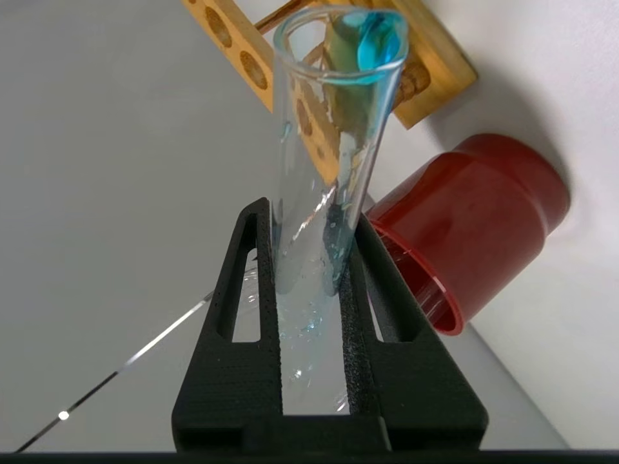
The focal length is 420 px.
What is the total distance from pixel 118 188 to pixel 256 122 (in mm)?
153

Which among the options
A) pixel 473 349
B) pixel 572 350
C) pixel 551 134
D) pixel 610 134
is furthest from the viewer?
pixel 473 349

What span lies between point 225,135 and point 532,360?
0.360m

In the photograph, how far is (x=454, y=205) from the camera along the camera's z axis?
0.694ft

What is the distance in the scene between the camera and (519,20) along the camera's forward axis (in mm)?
185

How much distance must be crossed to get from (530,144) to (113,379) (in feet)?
1.262

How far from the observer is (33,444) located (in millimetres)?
359

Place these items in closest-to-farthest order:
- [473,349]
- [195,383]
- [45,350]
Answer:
[195,383], [45,350], [473,349]

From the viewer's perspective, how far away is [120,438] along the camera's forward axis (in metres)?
0.380

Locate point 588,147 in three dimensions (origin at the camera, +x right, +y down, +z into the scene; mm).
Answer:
(126, -39, 202)

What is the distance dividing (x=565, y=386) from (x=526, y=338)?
57mm

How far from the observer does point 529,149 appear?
22.5 centimetres

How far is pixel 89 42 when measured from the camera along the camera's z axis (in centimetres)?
39.1

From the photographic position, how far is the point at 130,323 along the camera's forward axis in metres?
0.389

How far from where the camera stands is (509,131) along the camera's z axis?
0.231 meters

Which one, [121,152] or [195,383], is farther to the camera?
[121,152]

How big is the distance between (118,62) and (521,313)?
1.422 feet

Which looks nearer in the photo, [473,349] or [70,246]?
[70,246]

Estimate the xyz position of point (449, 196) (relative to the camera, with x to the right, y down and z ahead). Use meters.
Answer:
(0.069, -0.018, 0.215)

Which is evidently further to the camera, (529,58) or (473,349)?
(473,349)

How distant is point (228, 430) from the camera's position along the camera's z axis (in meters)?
0.065

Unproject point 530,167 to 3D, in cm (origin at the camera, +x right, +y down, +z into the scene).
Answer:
(11.0, -3.3, 22.0)
